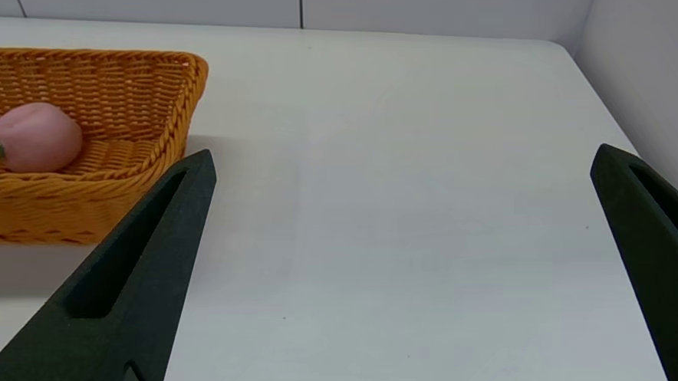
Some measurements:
The basket at pixel <18, 215> is how far from the camera? Use cm.
Answer: Its depth is about 32.1 cm.
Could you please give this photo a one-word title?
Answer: Tabletop
How far back from the lens is the peach at pixel <37, 138>? Use cm.
Answer: About 39.1 cm.
Range to the surface at <612, 326>? Use cm.
Answer: I'd estimate 31.2 cm.
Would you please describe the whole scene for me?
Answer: A woven orange-brown basket holding a rounded pink object sits at the left of a mostly empty white surface. Two dark gripper fingers reach in from the left and right edges of the view. Pale panels or walls can be seen behind the surface and to the right.
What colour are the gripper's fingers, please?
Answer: Very dark, nearly black
